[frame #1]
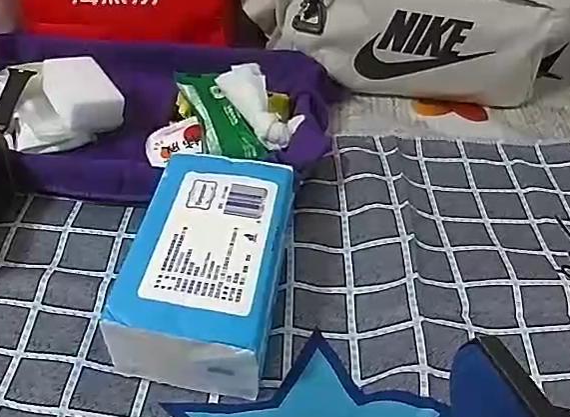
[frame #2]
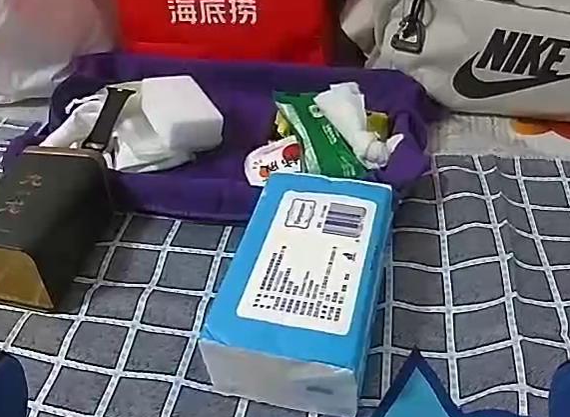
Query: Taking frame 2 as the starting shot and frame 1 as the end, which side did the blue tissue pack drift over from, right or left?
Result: Right.
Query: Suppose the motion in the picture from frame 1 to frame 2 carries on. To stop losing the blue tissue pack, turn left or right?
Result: Right.
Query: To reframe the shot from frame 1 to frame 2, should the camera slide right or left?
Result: Left.
